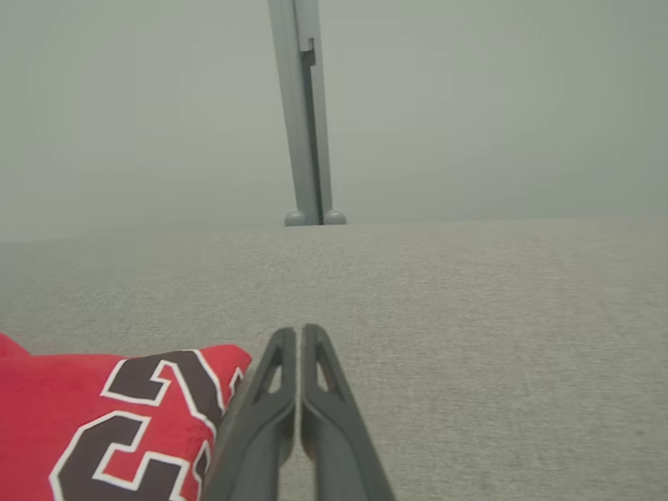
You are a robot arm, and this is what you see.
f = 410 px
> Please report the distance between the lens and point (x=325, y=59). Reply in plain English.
From where the picture was taken, point (x=325, y=59) is about 63 centimeters away.
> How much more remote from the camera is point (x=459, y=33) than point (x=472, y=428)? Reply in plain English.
Relative to the camera, point (x=459, y=33) is deeper than point (x=472, y=428) by 41 centimeters.
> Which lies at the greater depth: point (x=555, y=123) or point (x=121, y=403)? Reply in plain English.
Comparing how far point (x=555, y=123) and point (x=121, y=403) are from the camera, the farther is point (x=555, y=123).
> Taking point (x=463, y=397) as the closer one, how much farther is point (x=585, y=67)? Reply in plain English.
From the viewpoint, point (x=585, y=67) is farther than point (x=463, y=397) by approximately 40 centimeters.
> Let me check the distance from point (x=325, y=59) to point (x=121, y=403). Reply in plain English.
Point (x=325, y=59) and point (x=121, y=403) are 58 centimeters apart.
